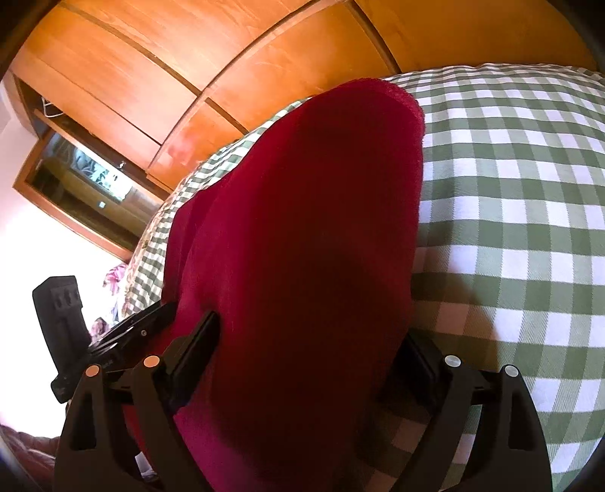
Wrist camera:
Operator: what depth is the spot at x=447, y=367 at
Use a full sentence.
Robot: The z-distance from the camera to the spot at x=447, y=367 is 6.3 centimetres.
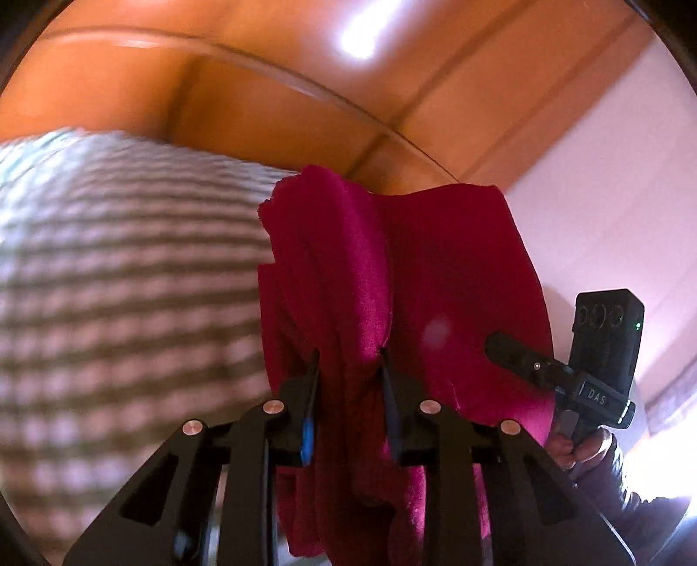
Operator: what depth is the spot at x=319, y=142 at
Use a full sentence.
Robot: The z-distance from the camera to the spot at x=319, y=142 is 43.0 centimetres.
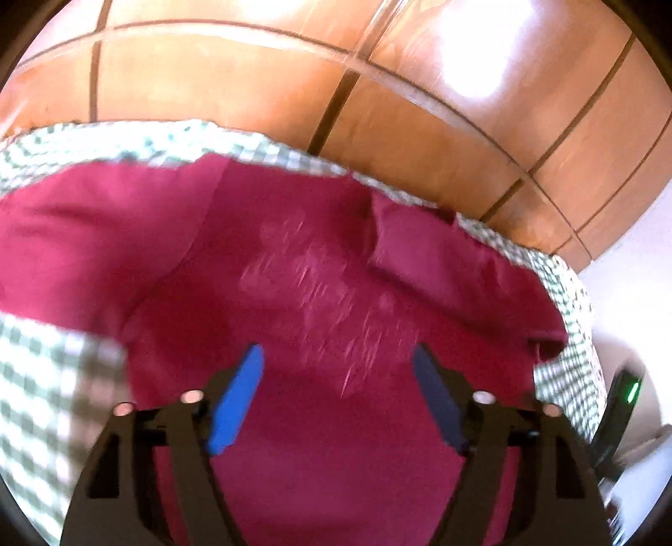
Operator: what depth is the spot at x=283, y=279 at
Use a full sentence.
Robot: The z-distance from the camera to the spot at x=283, y=279 is 16.7 centimetres.
